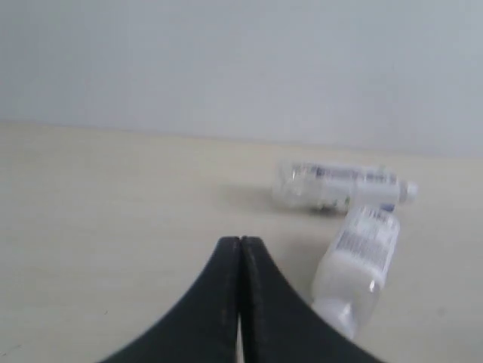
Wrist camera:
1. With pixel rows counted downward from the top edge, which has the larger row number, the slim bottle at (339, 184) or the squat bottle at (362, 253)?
The squat bottle.
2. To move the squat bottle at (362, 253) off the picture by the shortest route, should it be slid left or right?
Right.
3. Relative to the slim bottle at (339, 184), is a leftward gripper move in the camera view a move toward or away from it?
Away from.
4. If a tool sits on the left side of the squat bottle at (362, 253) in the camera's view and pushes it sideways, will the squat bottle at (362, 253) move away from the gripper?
Yes.
